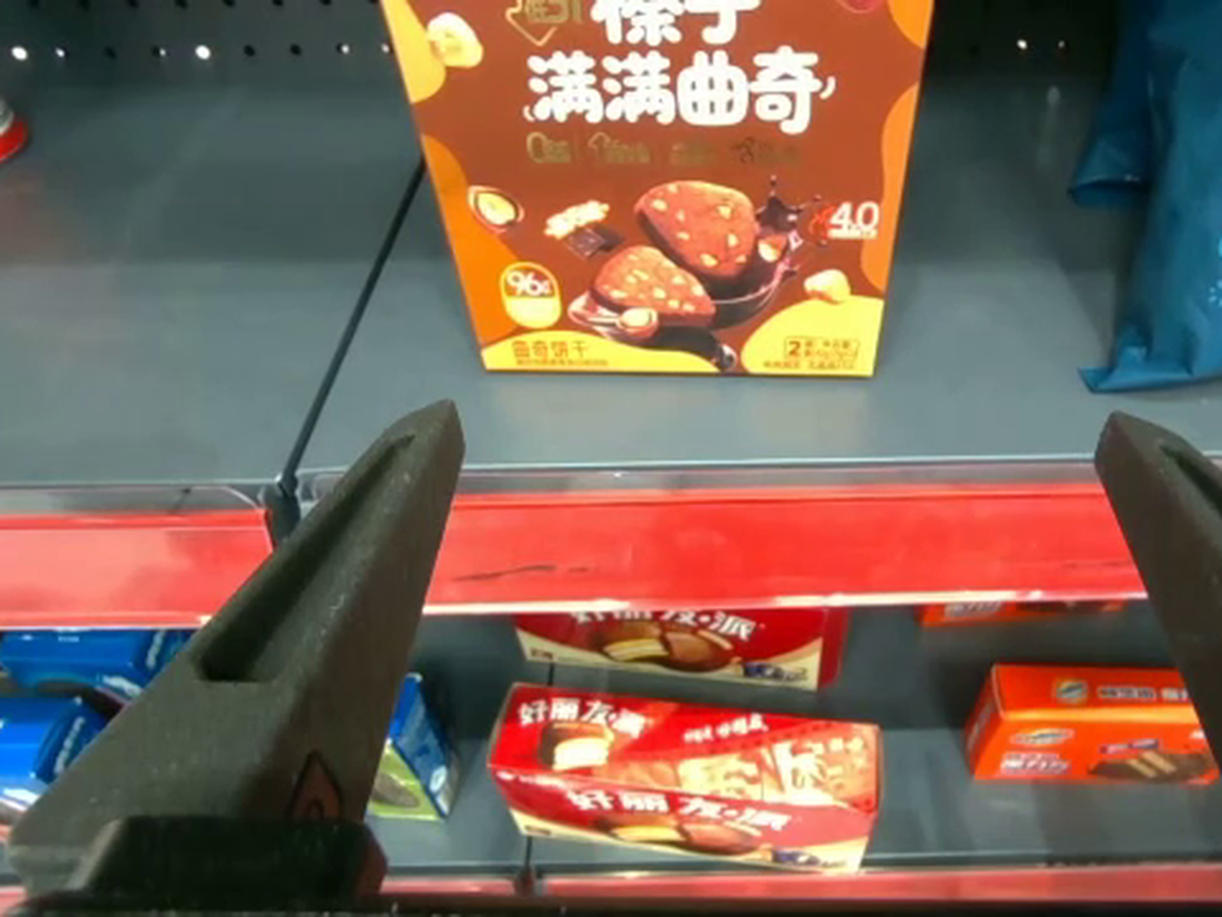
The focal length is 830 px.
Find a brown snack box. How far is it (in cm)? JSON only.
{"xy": [665, 138], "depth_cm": 22.2}
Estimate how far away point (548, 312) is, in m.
0.268
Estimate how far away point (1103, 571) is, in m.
0.268
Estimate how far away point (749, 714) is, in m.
0.510
